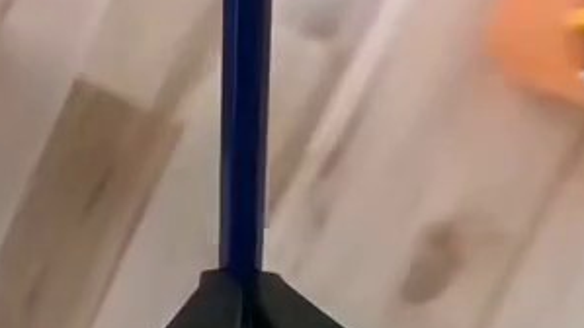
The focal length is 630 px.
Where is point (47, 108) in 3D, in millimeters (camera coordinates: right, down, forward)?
(-88, -20, 219)

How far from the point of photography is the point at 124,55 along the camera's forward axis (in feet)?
0.727

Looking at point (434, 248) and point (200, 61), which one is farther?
point (434, 248)

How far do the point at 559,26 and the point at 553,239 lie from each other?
0.258 feet

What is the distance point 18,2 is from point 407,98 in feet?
0.470

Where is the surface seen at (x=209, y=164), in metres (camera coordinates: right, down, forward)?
(-0.031, 0.000, 0.231)

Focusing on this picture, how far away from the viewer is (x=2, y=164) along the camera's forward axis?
0.219 metres

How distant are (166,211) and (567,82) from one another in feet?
0.504

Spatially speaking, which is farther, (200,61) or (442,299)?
(442,299)

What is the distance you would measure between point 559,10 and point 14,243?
215 mm

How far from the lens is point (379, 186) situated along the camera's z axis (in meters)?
0.242

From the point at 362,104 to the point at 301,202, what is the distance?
0.042m

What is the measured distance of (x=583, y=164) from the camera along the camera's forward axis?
25.3 centimetres

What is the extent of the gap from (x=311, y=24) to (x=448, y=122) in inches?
2.43

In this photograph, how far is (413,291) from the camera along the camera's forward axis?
0.817 feet

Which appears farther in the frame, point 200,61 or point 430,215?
point 430,215

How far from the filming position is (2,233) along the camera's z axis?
0.726 ft

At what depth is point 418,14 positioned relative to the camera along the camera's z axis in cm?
23.7

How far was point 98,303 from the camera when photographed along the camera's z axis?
0.230m

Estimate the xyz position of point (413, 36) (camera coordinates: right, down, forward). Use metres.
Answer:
(0.042, -0.045, 0.238)

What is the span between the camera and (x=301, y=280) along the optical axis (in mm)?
242
